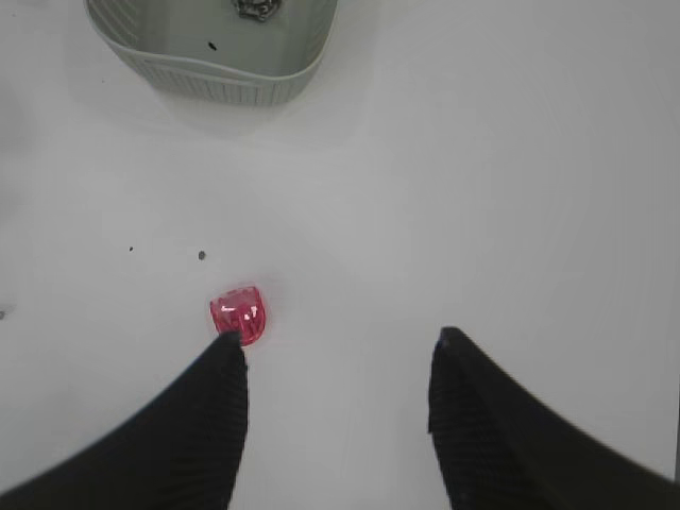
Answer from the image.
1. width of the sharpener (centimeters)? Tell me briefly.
Approximately 3.7 centimetres.
